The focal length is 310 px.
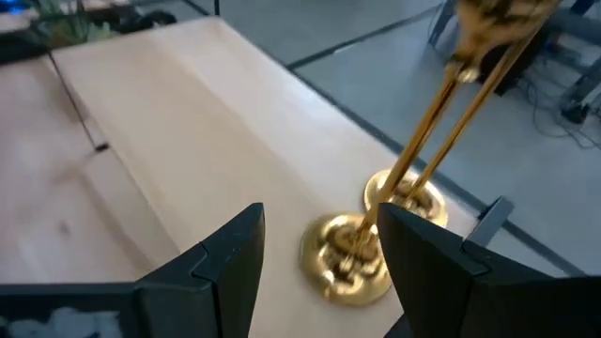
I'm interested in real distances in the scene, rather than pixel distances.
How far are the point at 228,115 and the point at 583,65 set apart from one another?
2.930m

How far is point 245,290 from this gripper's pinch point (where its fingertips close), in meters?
0.041

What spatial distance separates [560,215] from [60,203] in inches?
81.61

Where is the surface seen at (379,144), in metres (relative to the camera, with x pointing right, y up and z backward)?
(0.077, 0.022, -0.290)

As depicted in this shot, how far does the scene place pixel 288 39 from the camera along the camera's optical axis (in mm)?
2379

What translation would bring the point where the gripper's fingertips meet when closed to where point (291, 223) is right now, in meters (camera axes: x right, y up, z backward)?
(-0.016, -0.022, -0.109)

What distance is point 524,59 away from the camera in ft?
6.900

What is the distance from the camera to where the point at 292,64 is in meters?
2.177

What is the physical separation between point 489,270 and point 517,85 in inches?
113.27

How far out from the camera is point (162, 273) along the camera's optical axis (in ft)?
0.198

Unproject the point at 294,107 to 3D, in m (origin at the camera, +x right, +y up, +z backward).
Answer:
(-0.004, 0.060, -0.308)

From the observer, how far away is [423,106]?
2063 millimetres

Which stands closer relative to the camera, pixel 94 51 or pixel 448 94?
pixel 448 94

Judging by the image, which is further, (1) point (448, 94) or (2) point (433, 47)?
(2) point (433, 47)

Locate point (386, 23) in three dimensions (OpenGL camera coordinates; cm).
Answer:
(81.8, 134.2, -283.5)

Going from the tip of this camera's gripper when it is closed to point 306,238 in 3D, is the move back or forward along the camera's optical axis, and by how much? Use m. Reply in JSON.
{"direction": "forward", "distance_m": 0.101}

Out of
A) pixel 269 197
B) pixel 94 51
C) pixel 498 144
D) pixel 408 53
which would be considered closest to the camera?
pixel 269 197

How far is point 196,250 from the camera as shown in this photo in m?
0.071

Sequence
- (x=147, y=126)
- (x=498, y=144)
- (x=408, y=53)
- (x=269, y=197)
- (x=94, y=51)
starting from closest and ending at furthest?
(x=269, y=197) < (x=147, y=126) < (x=94, y=51) < (x=498, y=144) < (x=408, y=53)

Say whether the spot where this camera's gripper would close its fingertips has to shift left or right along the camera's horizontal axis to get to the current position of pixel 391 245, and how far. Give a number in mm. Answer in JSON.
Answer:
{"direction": "right", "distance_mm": 18}

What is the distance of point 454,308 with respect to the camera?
0.216 ft

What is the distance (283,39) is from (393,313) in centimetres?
243.8

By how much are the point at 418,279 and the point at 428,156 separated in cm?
179.9

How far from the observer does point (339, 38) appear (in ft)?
8.205

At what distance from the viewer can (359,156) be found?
0.903ft

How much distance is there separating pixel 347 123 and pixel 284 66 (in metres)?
1.959

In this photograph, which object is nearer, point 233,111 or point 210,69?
point 233,111
